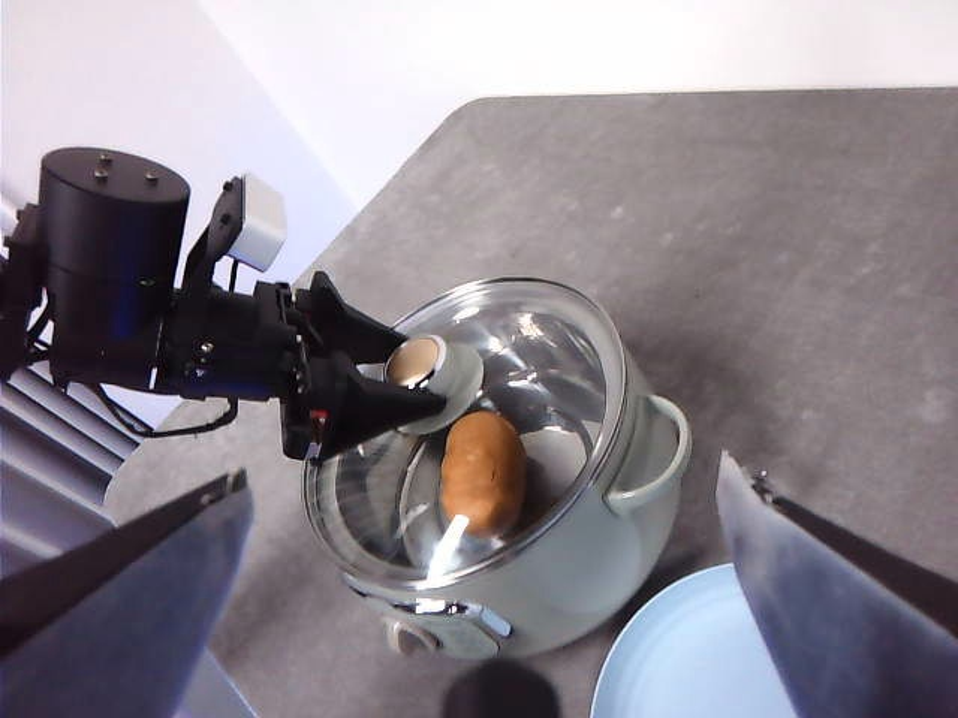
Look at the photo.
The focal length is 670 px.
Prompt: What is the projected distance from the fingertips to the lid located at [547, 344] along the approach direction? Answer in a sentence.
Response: The lid located at [547, 344] lies ahead of the gripper tips, along the gripper axis, by 351 millimeters.

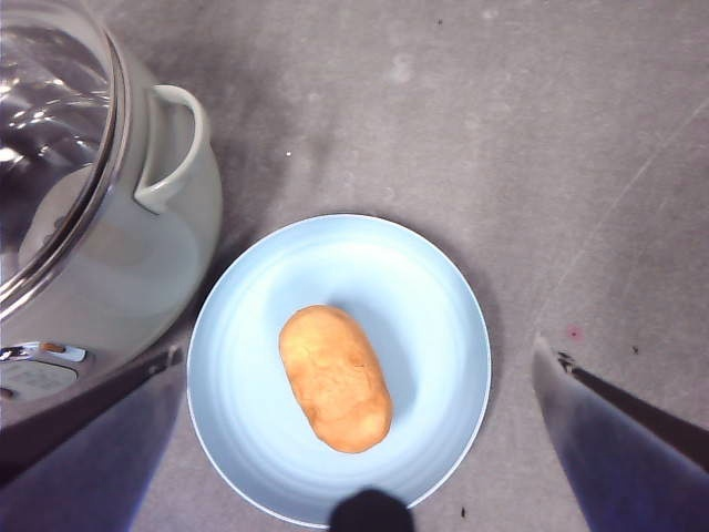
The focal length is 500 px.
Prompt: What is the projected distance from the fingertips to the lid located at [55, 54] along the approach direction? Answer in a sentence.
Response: The lid located at [55, 54] lies ahead of the gripper tips, along the gripper axis, by 242 millimeters.

